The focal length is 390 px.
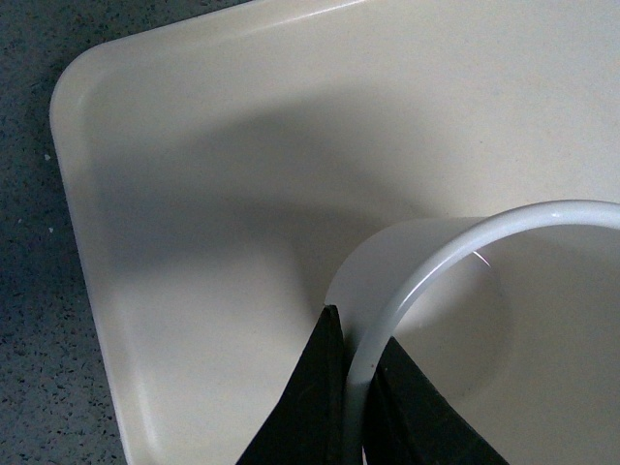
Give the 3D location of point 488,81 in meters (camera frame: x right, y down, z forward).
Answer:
(0.083, -0.072, 0.177)

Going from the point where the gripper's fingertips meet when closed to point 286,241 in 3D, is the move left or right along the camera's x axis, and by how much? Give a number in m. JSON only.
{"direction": "left", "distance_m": 0.019}

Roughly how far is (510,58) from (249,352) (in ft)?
0.587

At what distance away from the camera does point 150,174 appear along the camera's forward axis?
0.174 m

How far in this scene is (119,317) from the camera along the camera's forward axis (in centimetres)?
16.9

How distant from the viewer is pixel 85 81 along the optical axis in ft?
0.570

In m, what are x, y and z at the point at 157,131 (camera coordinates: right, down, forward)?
(-0.069, -0.049, 0.175)

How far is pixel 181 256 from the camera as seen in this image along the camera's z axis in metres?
0.171

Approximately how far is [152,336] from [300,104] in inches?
4.84

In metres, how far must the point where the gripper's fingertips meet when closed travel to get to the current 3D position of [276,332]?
0.073

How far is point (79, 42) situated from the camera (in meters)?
0.178

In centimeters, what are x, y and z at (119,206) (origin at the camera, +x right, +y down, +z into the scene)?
(-8.5, -1.4, 17.3)

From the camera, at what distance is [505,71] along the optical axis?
0.178 m

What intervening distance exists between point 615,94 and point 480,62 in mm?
63

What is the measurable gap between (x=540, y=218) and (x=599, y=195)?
0.133 m

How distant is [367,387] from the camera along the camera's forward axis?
0.238ft

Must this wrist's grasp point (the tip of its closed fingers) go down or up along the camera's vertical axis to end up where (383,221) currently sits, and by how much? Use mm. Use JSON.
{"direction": "up", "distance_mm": 29}

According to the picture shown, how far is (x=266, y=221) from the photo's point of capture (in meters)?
0.172

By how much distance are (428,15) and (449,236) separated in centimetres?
15.1

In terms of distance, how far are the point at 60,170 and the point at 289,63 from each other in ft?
0.372

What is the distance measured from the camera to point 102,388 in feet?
0.551

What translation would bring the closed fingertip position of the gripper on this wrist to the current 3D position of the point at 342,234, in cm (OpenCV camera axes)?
(0.6, -2.3, 6.9)
